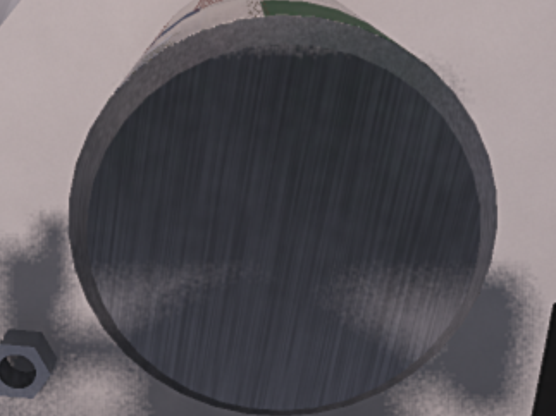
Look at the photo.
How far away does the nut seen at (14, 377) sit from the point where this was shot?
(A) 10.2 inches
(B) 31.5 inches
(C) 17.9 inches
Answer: (A)
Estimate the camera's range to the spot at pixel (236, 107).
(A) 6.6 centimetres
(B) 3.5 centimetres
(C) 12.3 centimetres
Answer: (C)
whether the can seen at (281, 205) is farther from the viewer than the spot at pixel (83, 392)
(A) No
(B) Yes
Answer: (A)
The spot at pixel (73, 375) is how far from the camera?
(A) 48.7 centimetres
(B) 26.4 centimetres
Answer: (B)
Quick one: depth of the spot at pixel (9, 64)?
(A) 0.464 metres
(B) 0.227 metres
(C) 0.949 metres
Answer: (B)
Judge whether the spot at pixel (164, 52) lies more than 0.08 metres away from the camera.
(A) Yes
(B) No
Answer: (A)
